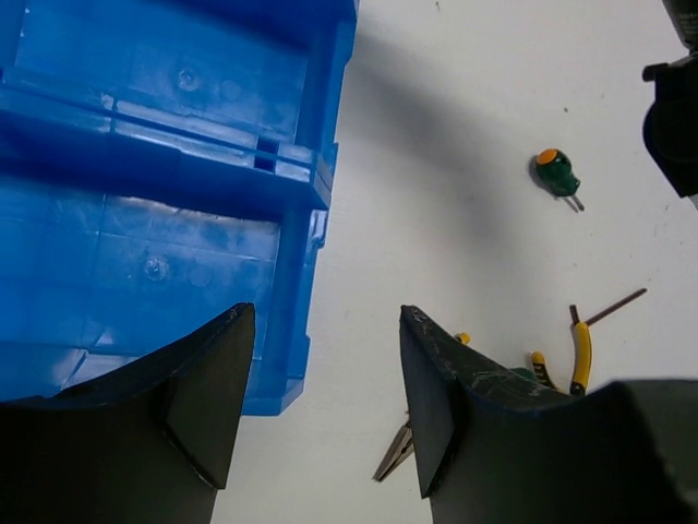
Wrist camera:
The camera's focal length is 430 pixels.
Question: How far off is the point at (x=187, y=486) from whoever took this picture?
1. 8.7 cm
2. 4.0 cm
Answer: 1

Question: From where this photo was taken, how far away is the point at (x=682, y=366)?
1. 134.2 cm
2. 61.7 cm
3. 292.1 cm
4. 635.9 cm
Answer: 2

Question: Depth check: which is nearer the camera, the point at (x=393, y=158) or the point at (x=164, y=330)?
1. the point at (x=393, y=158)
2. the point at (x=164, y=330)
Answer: 2

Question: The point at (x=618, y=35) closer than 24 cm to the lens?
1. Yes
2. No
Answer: 2

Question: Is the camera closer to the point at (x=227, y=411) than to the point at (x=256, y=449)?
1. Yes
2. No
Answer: 1

